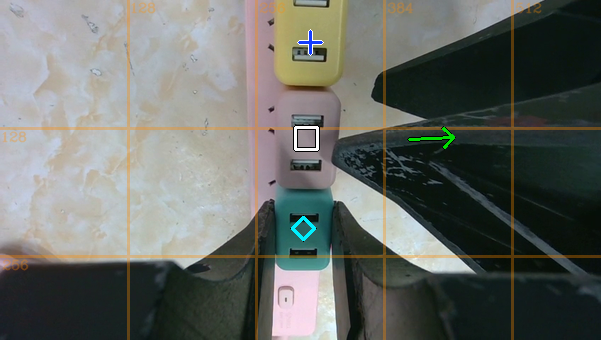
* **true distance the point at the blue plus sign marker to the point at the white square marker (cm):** 3.5
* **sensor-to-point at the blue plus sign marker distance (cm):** 10.9
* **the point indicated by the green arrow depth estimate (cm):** 7.8
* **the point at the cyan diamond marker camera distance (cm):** 13.4
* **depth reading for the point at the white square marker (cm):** 12.0
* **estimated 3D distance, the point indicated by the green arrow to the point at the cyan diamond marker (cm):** 7.6
